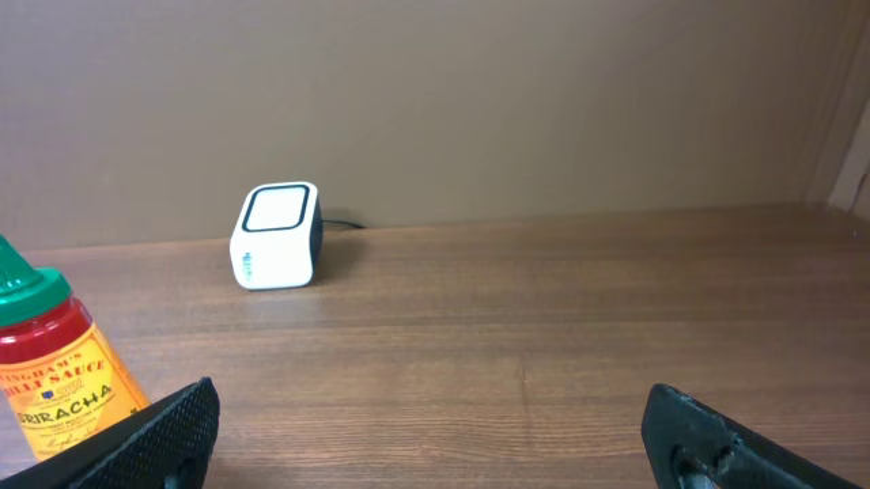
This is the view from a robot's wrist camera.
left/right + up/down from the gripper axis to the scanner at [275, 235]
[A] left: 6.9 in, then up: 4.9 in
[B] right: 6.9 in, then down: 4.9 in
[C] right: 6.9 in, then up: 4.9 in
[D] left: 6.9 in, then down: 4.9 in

D

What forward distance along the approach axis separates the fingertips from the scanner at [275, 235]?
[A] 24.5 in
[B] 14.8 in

B

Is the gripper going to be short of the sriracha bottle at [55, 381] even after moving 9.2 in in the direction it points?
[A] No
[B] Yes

A

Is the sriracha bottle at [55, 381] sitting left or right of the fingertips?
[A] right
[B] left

B

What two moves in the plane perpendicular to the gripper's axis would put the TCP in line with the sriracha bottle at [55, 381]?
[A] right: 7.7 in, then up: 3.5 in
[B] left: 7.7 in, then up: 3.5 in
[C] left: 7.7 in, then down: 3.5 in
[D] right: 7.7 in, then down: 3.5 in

C

